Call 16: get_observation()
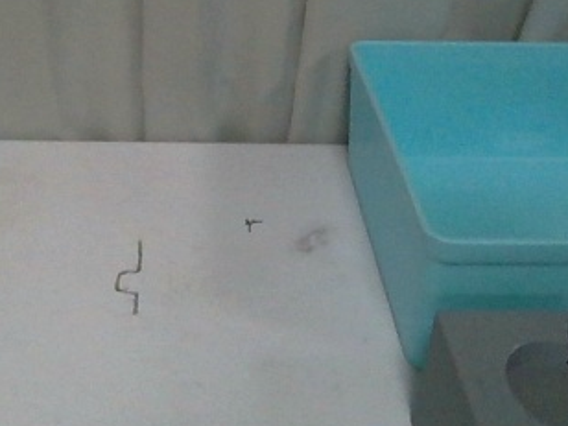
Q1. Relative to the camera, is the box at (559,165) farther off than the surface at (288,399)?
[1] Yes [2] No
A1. 1

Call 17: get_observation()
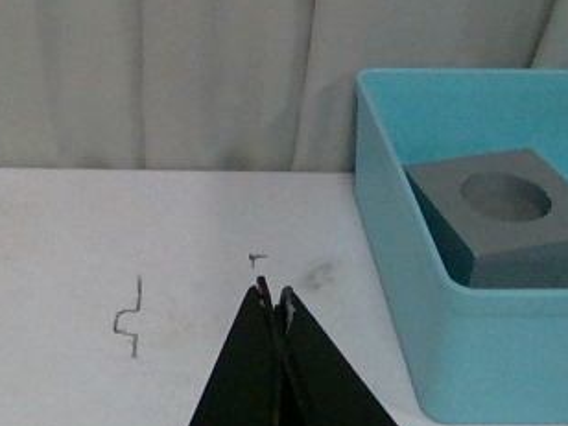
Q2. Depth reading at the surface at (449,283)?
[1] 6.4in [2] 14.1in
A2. 2

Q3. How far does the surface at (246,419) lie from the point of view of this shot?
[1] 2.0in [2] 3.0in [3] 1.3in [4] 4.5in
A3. 2

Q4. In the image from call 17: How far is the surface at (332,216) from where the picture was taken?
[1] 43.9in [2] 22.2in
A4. 2

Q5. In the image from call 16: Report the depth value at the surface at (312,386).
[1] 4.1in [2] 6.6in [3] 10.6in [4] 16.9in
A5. 4

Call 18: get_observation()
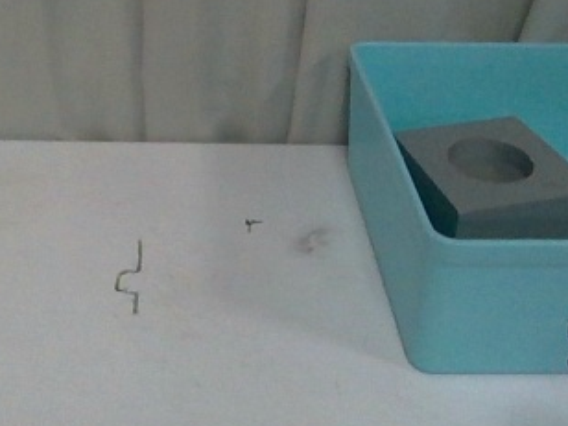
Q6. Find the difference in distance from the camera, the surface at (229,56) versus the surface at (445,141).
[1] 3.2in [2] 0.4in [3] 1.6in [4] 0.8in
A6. 1

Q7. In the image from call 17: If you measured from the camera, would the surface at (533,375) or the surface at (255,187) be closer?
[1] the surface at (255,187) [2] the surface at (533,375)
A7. 2

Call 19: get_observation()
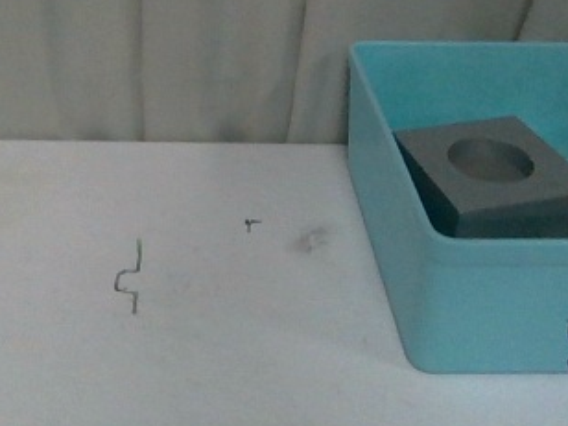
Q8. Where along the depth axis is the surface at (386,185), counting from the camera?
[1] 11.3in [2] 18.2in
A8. 2

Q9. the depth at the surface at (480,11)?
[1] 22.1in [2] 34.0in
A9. 1

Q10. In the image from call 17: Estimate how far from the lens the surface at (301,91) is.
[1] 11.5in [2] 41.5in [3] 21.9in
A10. 3

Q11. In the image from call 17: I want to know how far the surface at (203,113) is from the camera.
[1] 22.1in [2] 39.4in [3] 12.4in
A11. 1

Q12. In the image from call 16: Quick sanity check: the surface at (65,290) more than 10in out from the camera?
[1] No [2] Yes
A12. 2

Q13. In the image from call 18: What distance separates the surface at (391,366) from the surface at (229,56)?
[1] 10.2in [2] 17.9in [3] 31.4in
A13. 1

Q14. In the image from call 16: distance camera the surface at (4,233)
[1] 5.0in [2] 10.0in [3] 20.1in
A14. 3

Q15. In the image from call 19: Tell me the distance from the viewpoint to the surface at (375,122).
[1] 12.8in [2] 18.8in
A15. 2

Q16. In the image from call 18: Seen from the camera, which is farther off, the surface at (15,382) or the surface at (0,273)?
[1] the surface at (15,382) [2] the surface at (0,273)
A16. 2

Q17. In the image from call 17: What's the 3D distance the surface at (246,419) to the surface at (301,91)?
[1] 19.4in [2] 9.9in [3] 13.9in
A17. 1

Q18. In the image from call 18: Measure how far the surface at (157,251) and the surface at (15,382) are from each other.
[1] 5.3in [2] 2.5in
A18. 1

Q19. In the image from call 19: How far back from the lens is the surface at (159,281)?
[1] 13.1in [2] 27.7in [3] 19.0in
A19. 3

